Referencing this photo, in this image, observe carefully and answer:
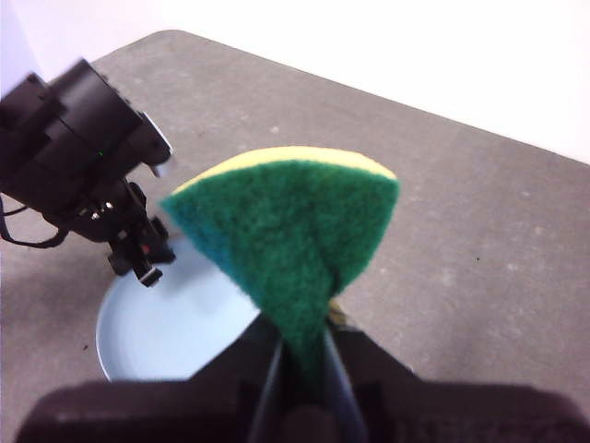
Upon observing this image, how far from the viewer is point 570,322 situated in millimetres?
468

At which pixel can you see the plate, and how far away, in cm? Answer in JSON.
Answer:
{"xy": [158, 333], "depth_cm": 44.0}

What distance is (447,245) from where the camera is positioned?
0.543 meters

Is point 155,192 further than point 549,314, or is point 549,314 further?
point 155,192

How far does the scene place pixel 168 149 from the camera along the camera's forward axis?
1.198 ft

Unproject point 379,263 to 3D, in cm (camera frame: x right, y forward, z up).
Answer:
(9.6, 51.8, -5.4)

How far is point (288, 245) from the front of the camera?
0.094m

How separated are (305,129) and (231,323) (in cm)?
38.2

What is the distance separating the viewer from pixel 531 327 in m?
0.463

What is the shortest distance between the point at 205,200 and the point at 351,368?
0.155 ft

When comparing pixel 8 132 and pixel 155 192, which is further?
pixel 155 192

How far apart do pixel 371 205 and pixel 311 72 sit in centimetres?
81.2

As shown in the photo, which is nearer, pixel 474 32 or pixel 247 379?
pixel 247 379

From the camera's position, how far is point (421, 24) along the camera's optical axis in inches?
26.74

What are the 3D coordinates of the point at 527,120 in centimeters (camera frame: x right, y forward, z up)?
(36.8, 68.2, 16.3)

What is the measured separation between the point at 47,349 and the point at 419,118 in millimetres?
651

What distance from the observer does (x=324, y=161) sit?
9.1 cm

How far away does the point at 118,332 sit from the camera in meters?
0.433

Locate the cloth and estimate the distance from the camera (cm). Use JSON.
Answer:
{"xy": [287, 232], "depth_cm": 9.3}
